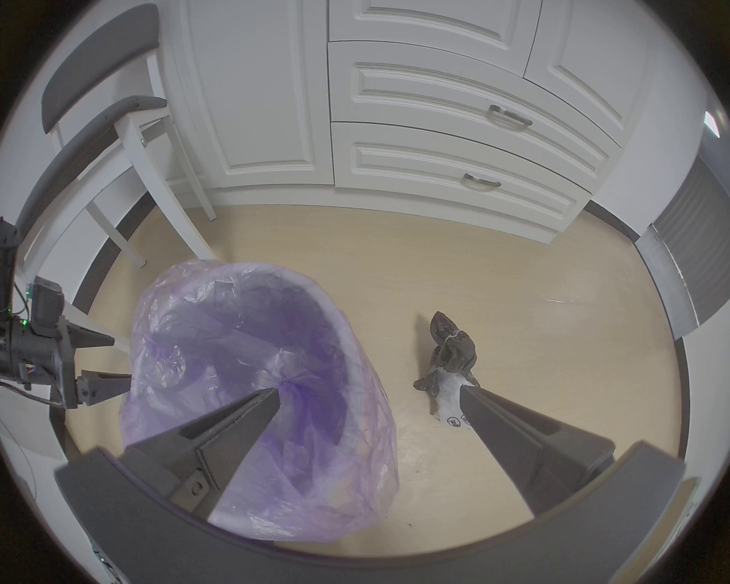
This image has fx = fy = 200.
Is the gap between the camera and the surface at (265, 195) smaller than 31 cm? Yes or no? no
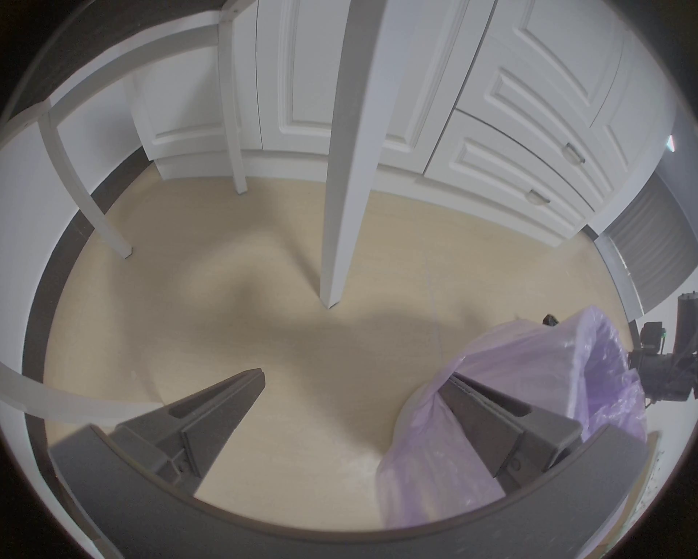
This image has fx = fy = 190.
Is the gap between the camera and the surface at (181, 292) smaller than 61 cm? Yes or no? yes
